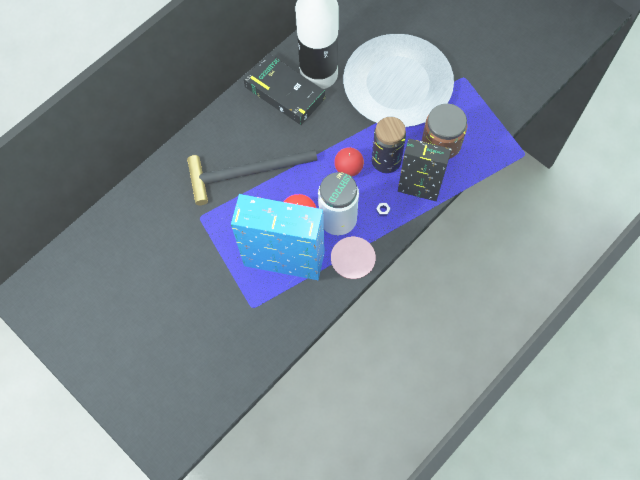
Prompt: How far into the scene is the coaster at (353, 257), counting from the camera?
Response: Roughly 1.59 m.

Prompt: Let me know the depth of the box at (423, 169).
Response: Roughly 1.53 m.

Prompt: Range to the spot at pixel (557, 152)?
Response: Roughly 2.44 m.

Prompt: For this photo, is the spot at pixel (95, 153) or the spot at pixel (626, 404) closer to the camera?
Response: The spot at pixel (95, 153).

Prompt: depth check: the hammer at (240, 171) vs the spot at pixel (353, 314), which is farther
Response: The spot at pixel (353, 314).

Prompt: For this image, determine the depth of the spot at pixel (360, 51).
Response: Roughly 1.77 m.

Prompt: What's the camera's distance to the spot at pixel (248, 166)?
Response: Roughly 1.65 m.

Prompt: Please give distance of the box at (423, 169) from the coaster at (353, 257).
Response: Roughly 0.23 m.

